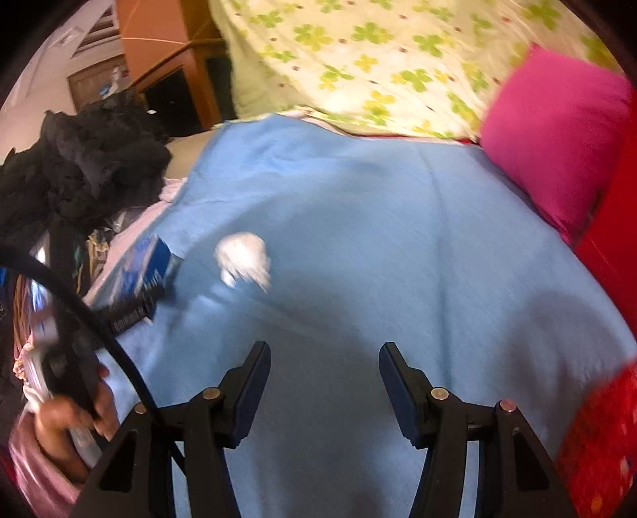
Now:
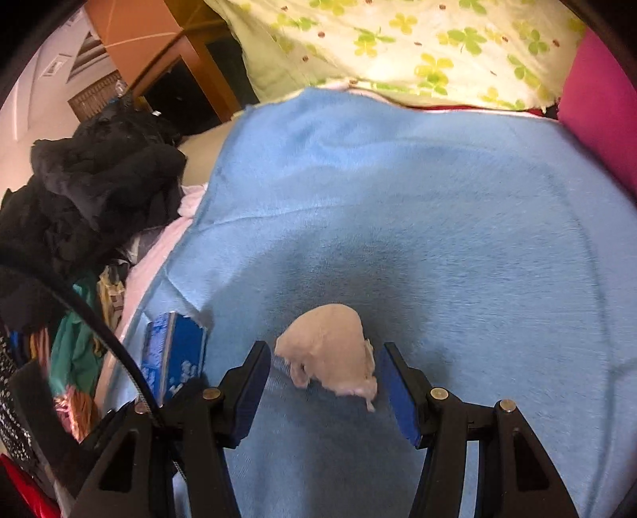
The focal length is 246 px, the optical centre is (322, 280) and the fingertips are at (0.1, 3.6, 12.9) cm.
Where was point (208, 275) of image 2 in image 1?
[180, 232]
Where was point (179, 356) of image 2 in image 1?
[153, 266]
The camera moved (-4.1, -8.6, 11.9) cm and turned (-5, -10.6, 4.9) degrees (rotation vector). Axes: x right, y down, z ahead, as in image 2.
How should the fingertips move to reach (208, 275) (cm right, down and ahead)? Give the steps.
In image 1: (180, 232)
Lens distortion: too large to triangulate
Estimated depth ≈ 26.2 cm
Right of the camera ≈ -13.2 cm
Down from the camera ≈ -0.7 cm
From the fingertips = (right, down, depth) - fingertips = (-13.2, -0.7, 26.2) - (0.1, 3.6, 12.9) = (-13.3, -4.3, 13.3) cm
Is that point where the fingertips would close? no
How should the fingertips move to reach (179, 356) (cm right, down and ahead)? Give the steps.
In image 1: (153, 266)
Lens distortion: too large to triangulate
Estimated depth ≈ 15.9 cm
Right of the camera ≈ -11.0 cm
Down from the camera ≈ 5.8 cm
From the fingertips = (right, down, depth) - fingertips = (-11.0, 5.8, 15.9) - (0.1, 3.6, 12.9) = (-11.1, 2.2, 3.0) cm
Is that point where the fingertips would close? no
